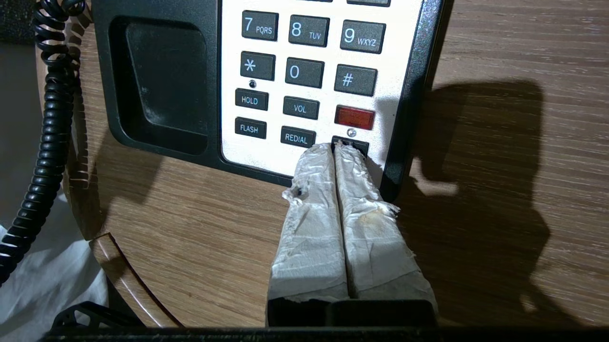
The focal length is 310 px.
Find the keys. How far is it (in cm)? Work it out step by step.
Pixel: (305, 73)
Opposite edges: (286, 70), (323, 75)
Size in pixels = √((323 − 286)² + (75 − 70)²) = 37 px
Actual size ≈ 1.4 cm
Depth = focal length × actual size ÷ size in pixels = 310 × 1.4 ÷ 37 = 11.7 cm
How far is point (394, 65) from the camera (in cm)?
10.3
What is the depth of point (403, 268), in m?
0.07
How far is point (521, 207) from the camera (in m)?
0.13
